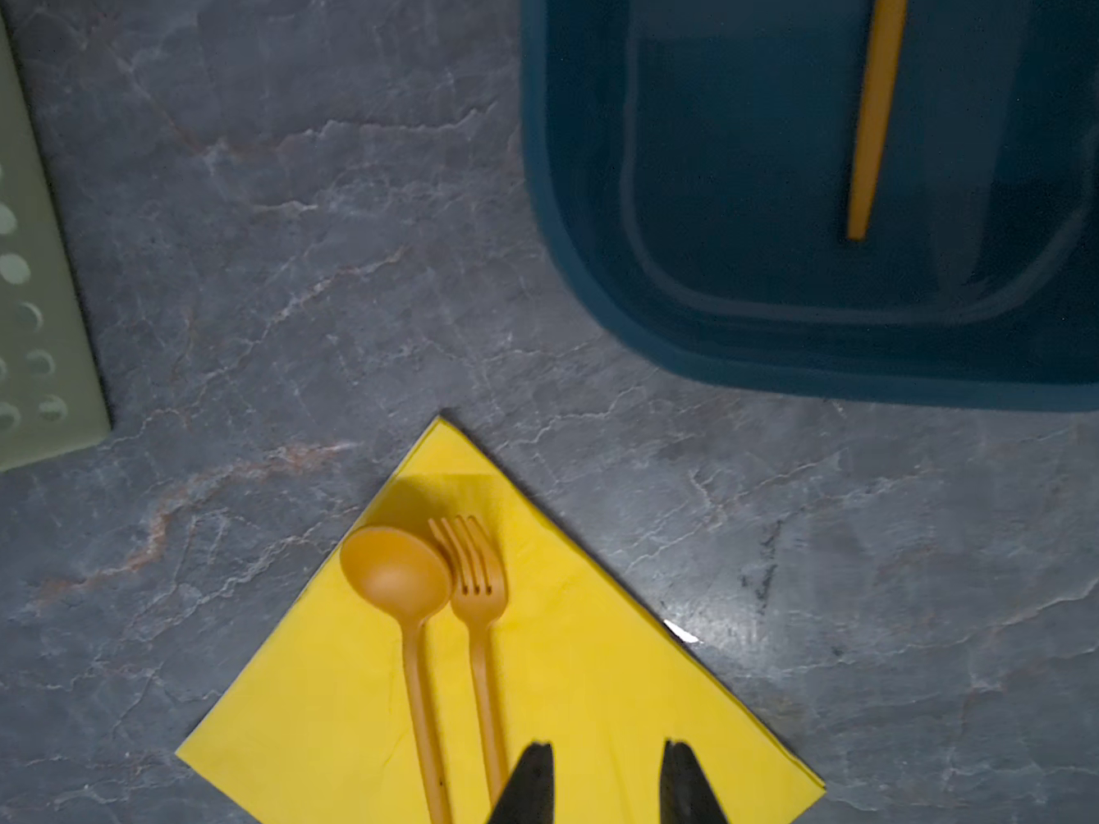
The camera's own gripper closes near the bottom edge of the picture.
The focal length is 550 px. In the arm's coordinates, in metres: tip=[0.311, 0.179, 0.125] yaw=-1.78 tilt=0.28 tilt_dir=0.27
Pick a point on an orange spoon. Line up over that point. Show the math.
Orange spoon: pixel (396, 574)
Where the gripper would land: (638, 535)
Offset right in the picture ~ -0.088 m
Offset up in the picture ~ -0.013 m
Picture right, in the arm's axes = (cos(yaw), sin(yaw)) = (cos(-1.78), sin(-1.78)) = (-0.208, -0.978)
Picture up, in the arm's axes = (-sin(yaw), cos(yaw)) = (0.978, -0.208)
Move = offset right * picture right + offset up * picture up = -0.088 * (-0.208, -0.978) + (-0.013) * (0.978, -0.208) = (0.006, 0.089) m
Goal = tip + move = (0.311, 0.179) + (0.006, 0.089) = (0.317, 0.268) m
Distance to move = sqrt(0.006**2 + 0.089**2) = 0.089 m
Already lined up (within 0.02 m)? 0.089 >= 0.02, so no
